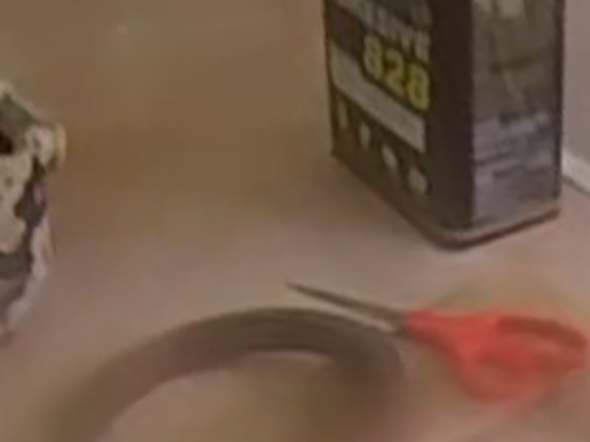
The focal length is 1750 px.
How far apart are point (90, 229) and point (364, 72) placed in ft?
0.634

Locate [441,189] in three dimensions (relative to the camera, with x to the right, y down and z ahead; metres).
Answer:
(0.088, -0.019, 1.059)

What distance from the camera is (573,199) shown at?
43.29 inches

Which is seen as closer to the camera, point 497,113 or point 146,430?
point 146,430

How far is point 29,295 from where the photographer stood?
0.990 m

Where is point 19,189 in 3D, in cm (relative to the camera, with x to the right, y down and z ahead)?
(-15.1, -1.7, 94.9)

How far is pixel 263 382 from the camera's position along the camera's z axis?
938 mm

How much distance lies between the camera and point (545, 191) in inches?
42.22

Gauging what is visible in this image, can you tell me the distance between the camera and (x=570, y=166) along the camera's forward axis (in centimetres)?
112.2

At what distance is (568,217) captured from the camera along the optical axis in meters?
1.087

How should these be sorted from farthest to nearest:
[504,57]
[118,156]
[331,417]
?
[118,156] → [504,57] → [331,417]

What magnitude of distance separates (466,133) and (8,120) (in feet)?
0.877

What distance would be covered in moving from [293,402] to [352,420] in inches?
1.31

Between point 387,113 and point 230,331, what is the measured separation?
0.173 metres

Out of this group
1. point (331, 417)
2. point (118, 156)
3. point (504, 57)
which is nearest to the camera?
point (331, 417)

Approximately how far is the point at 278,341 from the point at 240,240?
0.112 m

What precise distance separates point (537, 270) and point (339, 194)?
0.148 m

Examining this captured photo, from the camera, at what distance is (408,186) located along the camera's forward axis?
3.542ft

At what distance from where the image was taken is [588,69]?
122.5 cm

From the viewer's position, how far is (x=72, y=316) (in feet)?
3.291

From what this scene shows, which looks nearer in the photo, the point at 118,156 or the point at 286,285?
the point at 286,285

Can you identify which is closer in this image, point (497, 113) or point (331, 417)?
point (331, 417)

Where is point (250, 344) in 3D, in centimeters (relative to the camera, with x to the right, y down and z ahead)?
(-2.5, 6.9, 97.9)
